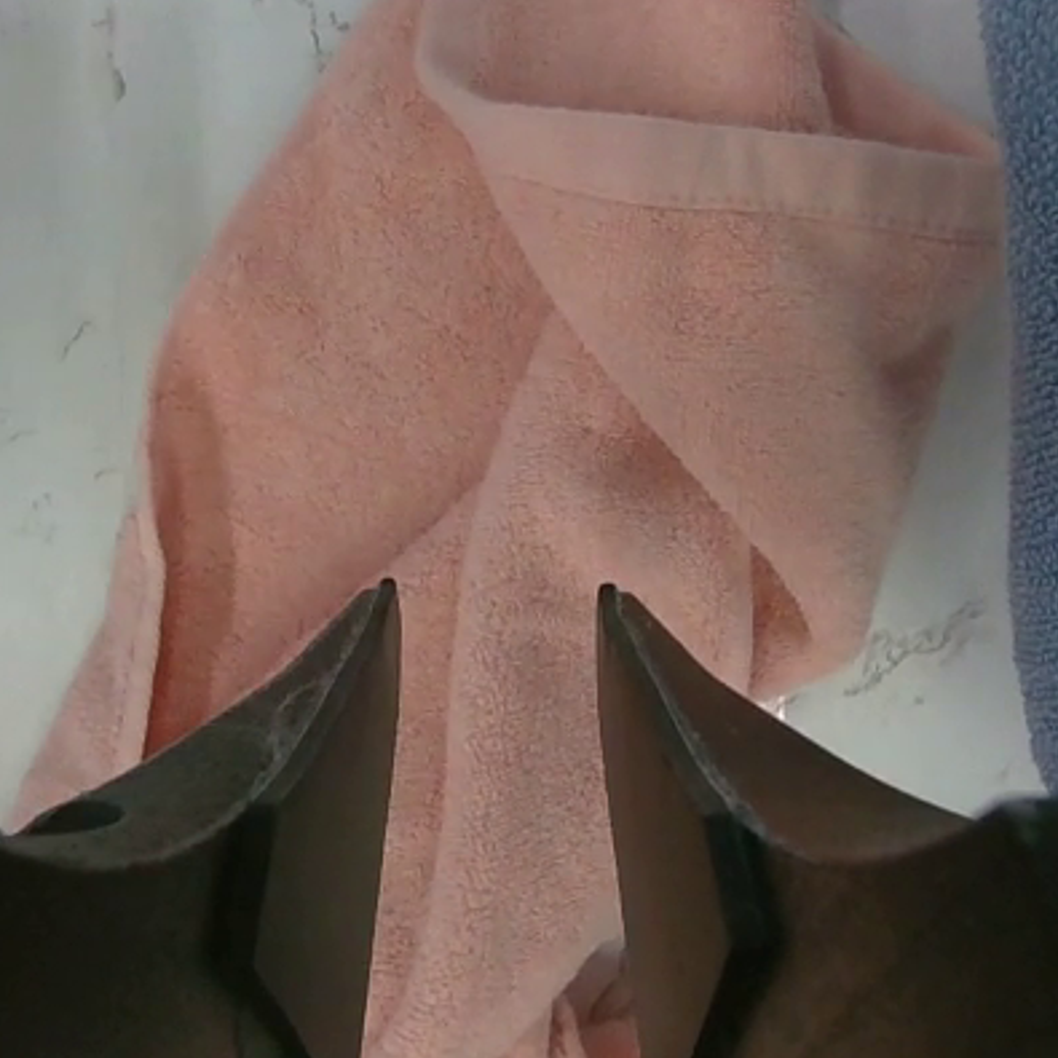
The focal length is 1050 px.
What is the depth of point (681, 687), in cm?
10.7
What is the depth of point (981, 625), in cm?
25.6
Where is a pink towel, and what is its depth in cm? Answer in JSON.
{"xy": [593, 282], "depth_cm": 21.7}
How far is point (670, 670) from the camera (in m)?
0.112
